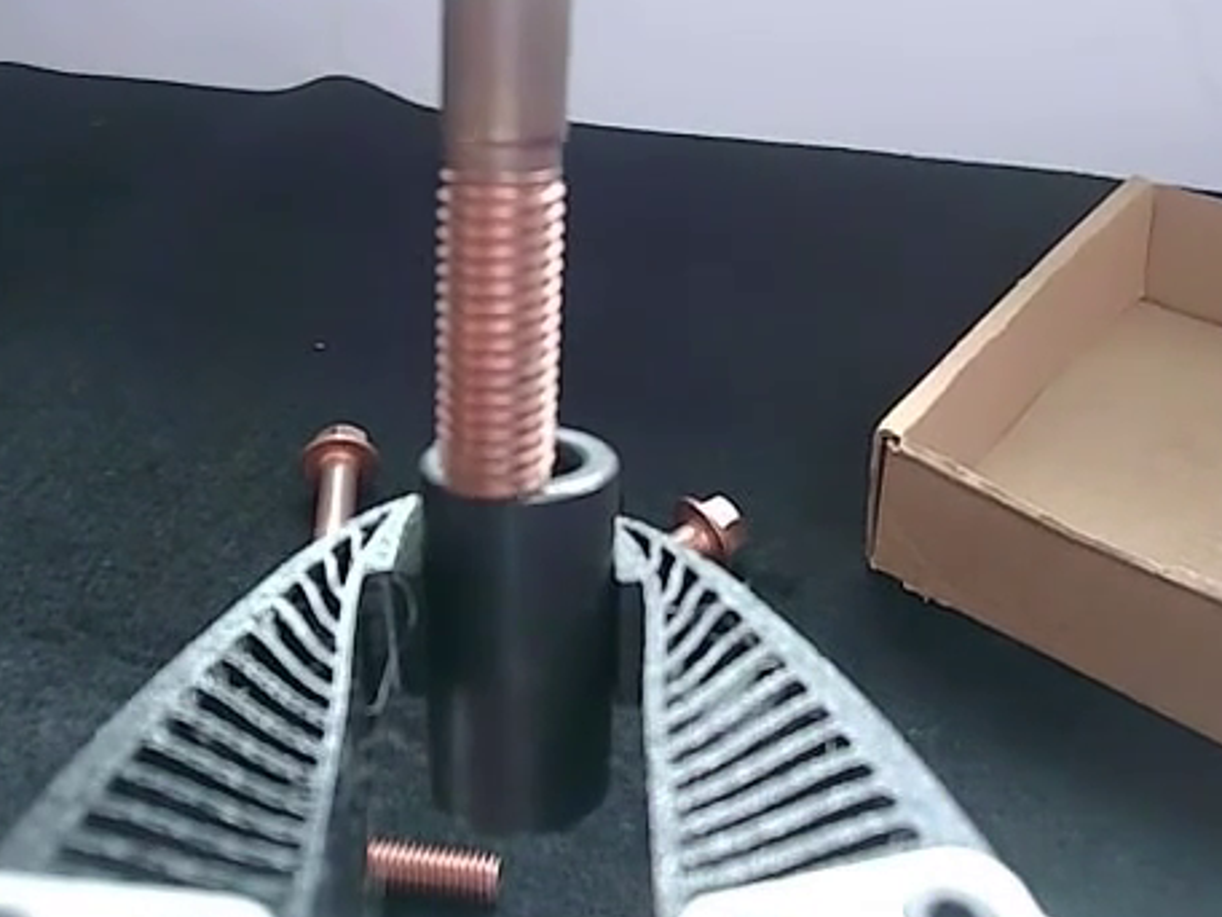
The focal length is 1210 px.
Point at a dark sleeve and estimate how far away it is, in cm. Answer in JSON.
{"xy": [521, 652], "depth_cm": 11.7}
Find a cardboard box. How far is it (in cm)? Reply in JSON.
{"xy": [1204, 492], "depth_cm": 29.5}
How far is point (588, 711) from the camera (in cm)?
12.1
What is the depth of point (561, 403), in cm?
35.0
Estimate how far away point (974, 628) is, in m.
0.27
